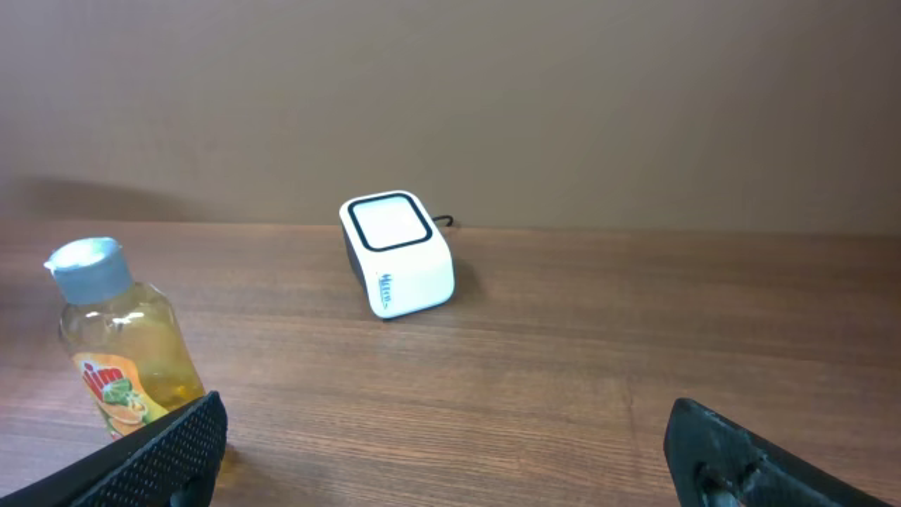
**In order to align with the bottle, should the arm translate left or right? Answer in a sentence.**
The side of the gripper that the bottle is on is the left.

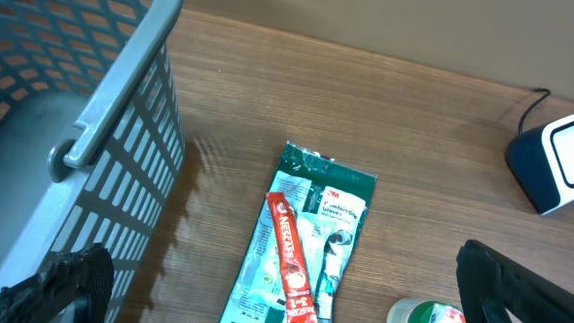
**In order to align with the grey plastic lattice basket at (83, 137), should the arm translate left or right? Answer in a sentence.**
The side of the gripper that the grey plastic lattice basket is on is the left.

